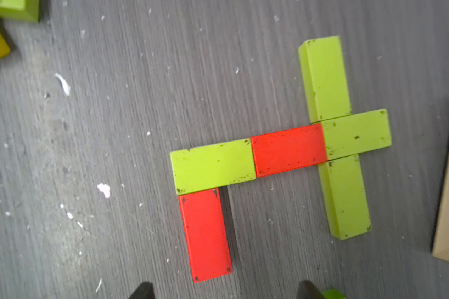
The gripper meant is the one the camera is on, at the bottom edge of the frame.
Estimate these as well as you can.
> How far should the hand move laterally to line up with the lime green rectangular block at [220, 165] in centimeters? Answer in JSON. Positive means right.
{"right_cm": -0.9}
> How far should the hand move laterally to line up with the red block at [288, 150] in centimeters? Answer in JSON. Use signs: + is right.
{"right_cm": 4.3}
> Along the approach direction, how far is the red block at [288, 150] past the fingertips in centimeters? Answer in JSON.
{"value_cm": 10.0}
